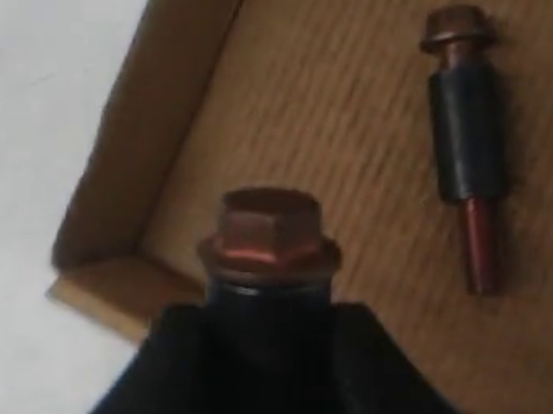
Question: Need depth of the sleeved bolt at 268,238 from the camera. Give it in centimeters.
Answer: ~10.7 cm

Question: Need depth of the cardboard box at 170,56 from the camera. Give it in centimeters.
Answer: ~22.4 cm

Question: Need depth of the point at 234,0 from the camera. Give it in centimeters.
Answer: ~23.9 cm

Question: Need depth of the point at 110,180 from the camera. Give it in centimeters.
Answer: ~22.1 cm

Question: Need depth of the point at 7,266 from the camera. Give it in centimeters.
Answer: ~25.3 cm

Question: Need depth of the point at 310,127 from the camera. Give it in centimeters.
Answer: ~23.3 cm

